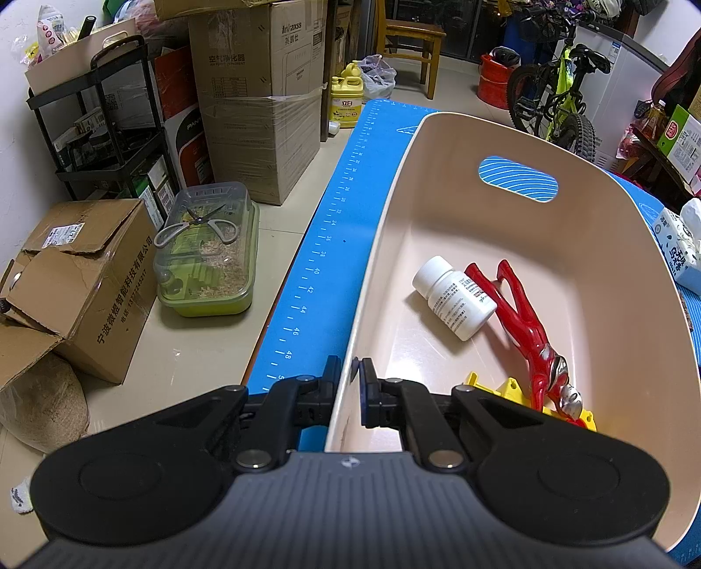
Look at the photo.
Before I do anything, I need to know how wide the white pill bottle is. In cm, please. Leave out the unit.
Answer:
3.7
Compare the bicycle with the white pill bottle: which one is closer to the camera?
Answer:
white pill bottle
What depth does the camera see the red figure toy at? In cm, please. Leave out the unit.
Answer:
20.8
